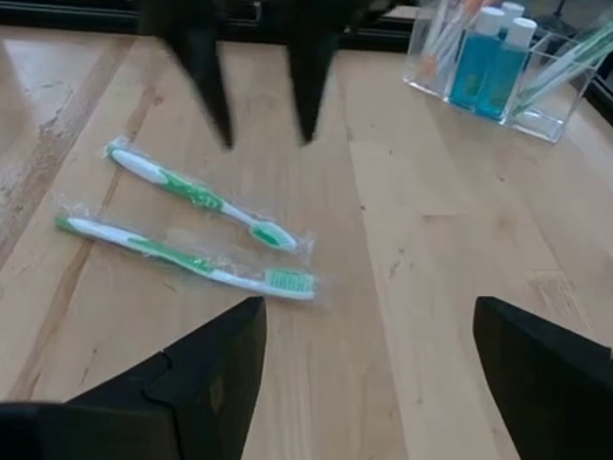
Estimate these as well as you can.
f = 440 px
Let me check the distance from point x=553, y=417 to point x=18, y=19. I need it in centimetres. Roughly is fine. -> That's roughly 64cm.
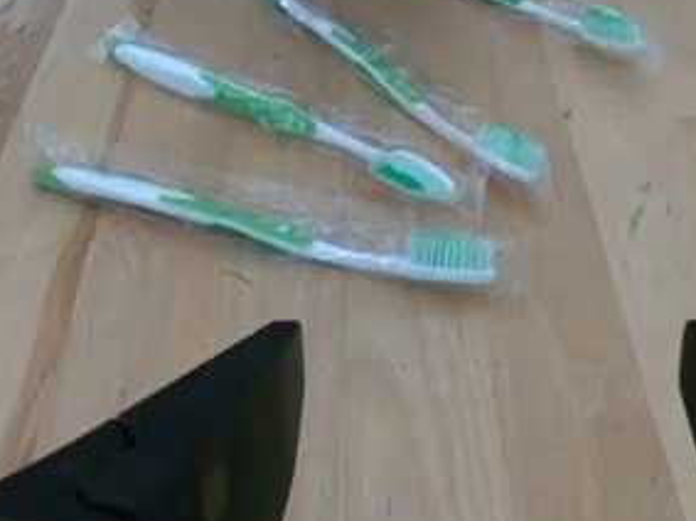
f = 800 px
Let me check the distance from point x=205, y=441 to point x=161, y=283. I need it in centimetres. Roughly is fine. -> That's roughly 21cm.
